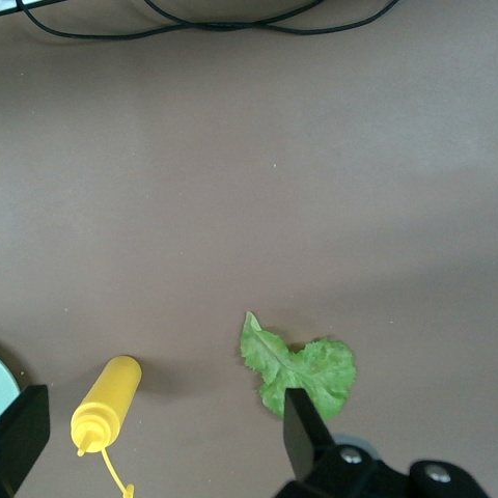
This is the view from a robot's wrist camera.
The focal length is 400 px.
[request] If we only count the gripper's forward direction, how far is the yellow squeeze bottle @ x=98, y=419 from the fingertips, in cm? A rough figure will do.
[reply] Approximately 20 cm.
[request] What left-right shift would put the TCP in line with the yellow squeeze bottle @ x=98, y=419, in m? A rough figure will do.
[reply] Probably 0.08 m to the left.
